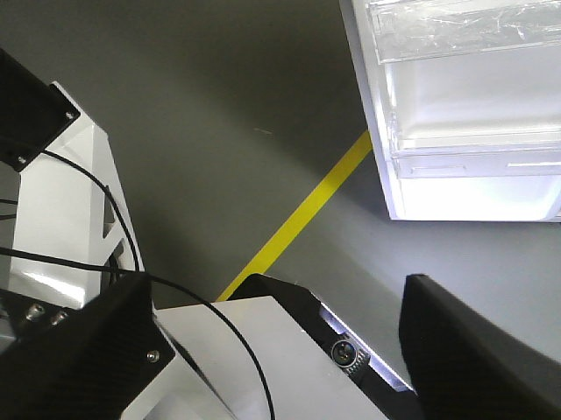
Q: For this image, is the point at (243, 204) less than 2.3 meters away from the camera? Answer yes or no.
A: yes
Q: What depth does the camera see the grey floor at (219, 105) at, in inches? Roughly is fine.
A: 60 inches
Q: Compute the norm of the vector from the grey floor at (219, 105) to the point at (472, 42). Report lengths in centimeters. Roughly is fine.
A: 118 centimeters
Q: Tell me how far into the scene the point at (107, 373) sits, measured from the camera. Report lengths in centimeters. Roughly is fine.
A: 9 centimeters
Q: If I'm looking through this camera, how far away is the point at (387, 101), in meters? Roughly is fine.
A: 0.61 meters
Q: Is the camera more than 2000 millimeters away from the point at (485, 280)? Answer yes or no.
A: no
